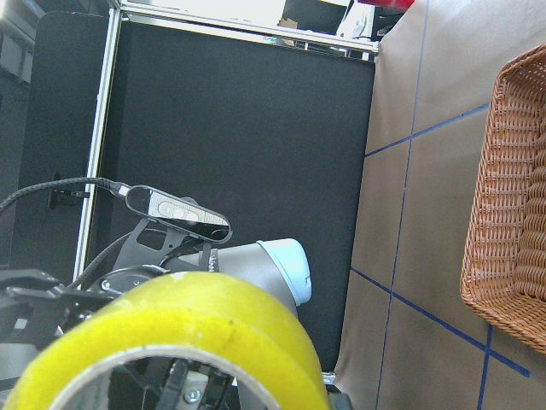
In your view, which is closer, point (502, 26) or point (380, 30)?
point (502, 26)

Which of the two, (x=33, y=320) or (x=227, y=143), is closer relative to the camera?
(x=33, y=320)

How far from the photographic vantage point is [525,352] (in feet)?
1.701

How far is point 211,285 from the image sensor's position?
0.424 feet

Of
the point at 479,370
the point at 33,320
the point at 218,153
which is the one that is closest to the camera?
the point at 33,320

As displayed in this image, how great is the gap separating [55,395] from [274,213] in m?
1.288

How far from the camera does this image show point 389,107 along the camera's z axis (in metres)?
1.197

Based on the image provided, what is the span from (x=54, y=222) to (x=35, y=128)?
32.4 centimetres

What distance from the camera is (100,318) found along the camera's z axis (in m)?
0.107

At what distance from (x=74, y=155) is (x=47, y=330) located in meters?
1.238

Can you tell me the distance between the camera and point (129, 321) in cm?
10.5

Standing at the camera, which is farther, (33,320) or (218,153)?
(218,153)

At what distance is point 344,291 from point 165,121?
86.1 cm

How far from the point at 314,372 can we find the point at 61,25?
5.116ft

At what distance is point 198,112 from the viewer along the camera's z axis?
1.377 metres

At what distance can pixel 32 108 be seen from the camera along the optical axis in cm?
132.0

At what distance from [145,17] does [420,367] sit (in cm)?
134.2

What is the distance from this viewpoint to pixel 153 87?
136.8 centimetres

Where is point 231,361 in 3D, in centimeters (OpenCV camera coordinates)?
(-1.1, 4.1, 10.2)

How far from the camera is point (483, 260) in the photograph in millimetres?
557

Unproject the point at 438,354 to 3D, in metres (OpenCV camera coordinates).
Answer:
(0.306, 0.279, 0.731)

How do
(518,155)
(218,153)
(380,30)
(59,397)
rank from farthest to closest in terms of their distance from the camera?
(380,30)
(218,153)
(518,155)
(59,397)

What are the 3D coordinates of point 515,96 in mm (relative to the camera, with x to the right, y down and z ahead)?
(333, -148, 541)
